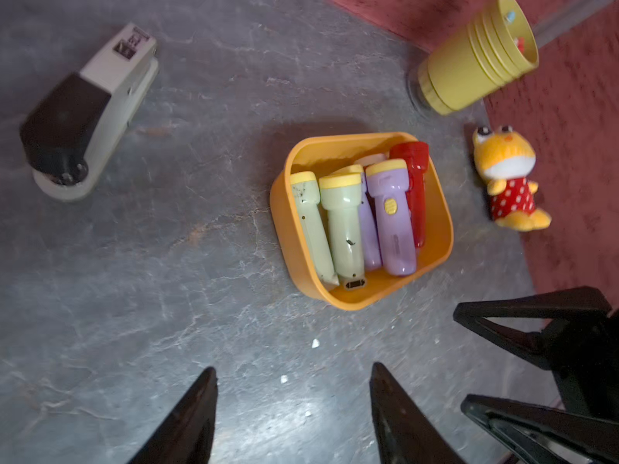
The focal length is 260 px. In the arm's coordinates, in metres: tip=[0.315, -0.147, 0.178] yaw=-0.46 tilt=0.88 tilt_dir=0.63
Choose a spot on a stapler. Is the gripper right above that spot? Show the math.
Stapler: at (71, 132)
Where the gripper would land: (204, 338)
Gap right in the image ≈ -0.107 m
Gap up in the image ≈ 0.126 m
Image right, in the arm's axes = (cos(yaw), sin(yaw)) = (cos(-0.46), sin(-0.46)) = (0.896, -0.444)
Image up, in the arm's axes = (-sin(yaw), cos(yaw)) = (0.444, 0.896)
Move = gap right * image right + gap up * image up = -0.107 * (0.896, -0.444) + 0.126 * (0.444, 0.896) = (-0.040, 0.160) m
Target = tip + move = (0.315, -0.147) + (-0.040, 0.160) = (0.275, 0.013) m
Length of the move = sqrt((-0.040)^2 + 0.160^2) = 0.165 m
Lined up (within 0.02 m)? 0.165 >= 0.02, so no
